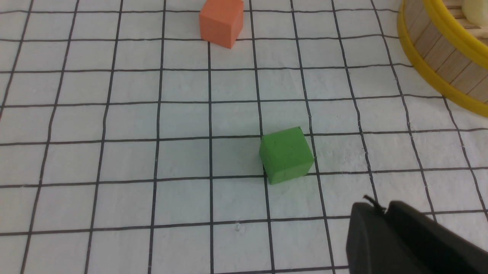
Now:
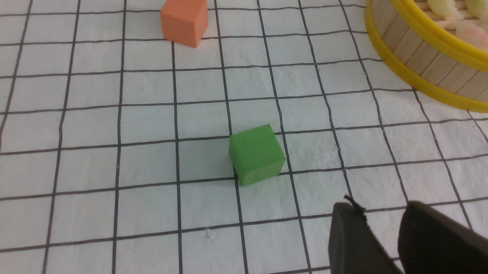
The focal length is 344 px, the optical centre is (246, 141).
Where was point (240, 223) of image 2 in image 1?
[268, 220]
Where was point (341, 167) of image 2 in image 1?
[368, 171]
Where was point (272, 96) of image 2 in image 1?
[302, 98]
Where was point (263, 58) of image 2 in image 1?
[294, 61]
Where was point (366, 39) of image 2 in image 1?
[397, 44]
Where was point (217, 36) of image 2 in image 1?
[251, 38]
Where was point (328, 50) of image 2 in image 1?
[360, 54]
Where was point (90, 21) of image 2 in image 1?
[132, 20]
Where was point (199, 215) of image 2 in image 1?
[230, 209]
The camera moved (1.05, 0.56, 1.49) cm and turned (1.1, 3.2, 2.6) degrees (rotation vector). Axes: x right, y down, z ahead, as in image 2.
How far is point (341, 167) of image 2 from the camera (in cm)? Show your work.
Same point in image 1: (368, 171)
Lens distortion: small
Without the rotation = (368, 171) rotated by (-1.1, -3.2, -2.6) degrees = (348, 172)
Disparity in x = 348 - 341 = 7 px, too small to triangulate
Estimated depth ~ 31.4 cm
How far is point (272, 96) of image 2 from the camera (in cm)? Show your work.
Same point in image 1: (302, 98)
Lens distortion: small
Without the rotation = (302, 98) rotated by (-1.1, -3.2, -2.6) degrees = (281, 103)
Disparity in x = 281 - 272 = 9 px, too small to triangulate
Estimated depth ~ 34.4 cm
